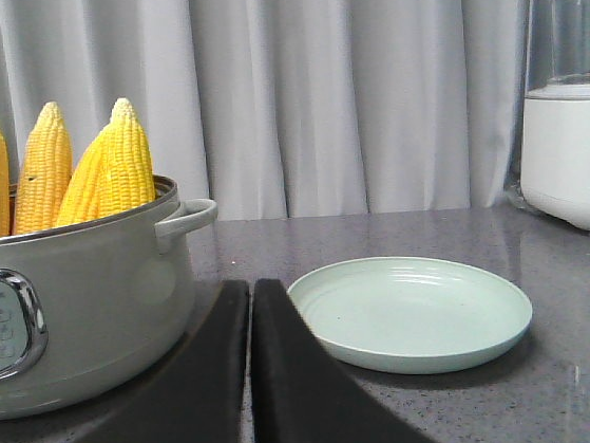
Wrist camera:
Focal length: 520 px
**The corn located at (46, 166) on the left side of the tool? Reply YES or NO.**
YES

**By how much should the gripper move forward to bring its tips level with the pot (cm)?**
18 centimetres

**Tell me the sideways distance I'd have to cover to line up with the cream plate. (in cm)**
Right: 12 centimetres

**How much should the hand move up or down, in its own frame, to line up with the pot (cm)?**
Down: 13 centimetres

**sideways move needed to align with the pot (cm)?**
Left: 13 centimetres

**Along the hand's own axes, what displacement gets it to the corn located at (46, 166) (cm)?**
Left: 19 centimetres, then down: 9 centimetres, then forward: 37 centimetres

